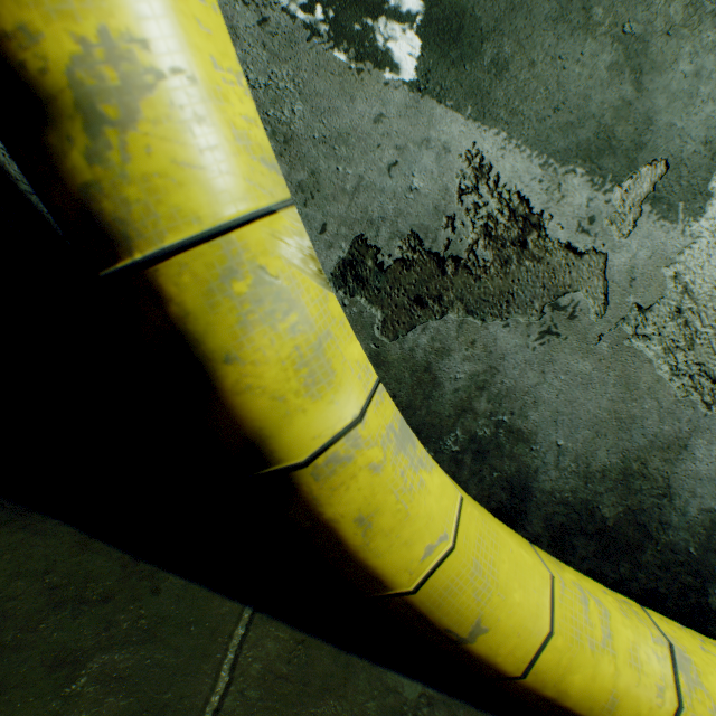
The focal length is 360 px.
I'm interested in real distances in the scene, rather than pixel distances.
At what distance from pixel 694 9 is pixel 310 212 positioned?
1.73 metres

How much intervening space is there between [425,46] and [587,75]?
0.69m

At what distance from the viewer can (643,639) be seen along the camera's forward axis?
108 centimetres

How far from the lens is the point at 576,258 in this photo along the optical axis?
1494 millimetres

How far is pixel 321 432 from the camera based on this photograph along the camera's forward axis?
0.75m

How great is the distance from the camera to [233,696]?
95 cm

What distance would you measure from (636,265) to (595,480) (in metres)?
0.91

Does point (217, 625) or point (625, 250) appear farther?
point (625, 250)

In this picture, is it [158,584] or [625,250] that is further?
[625,250]

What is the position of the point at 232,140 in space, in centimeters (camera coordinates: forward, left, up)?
(59, 21, 36)

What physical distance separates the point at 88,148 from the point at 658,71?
205 cm

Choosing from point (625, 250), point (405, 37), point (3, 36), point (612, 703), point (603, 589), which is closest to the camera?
point (3, 36)

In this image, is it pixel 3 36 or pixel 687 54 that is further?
pixel 687 54

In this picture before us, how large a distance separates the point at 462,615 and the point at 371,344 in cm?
92

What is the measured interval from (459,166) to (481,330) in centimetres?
67

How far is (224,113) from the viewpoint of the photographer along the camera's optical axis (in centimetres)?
58

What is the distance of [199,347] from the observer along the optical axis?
2.12 ft

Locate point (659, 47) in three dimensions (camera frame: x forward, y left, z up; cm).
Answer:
(144, -122, 125)

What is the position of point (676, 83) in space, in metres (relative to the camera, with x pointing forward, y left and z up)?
(1.45, -1.29, 1.12)

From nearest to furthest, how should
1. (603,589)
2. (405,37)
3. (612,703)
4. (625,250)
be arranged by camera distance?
(612,703) < (603,589) < (405,37) < (625,250)

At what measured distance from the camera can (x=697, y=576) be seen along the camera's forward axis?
1.40 metres

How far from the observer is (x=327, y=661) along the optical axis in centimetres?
109

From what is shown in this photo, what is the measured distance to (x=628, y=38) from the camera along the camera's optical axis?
1447 millimetres
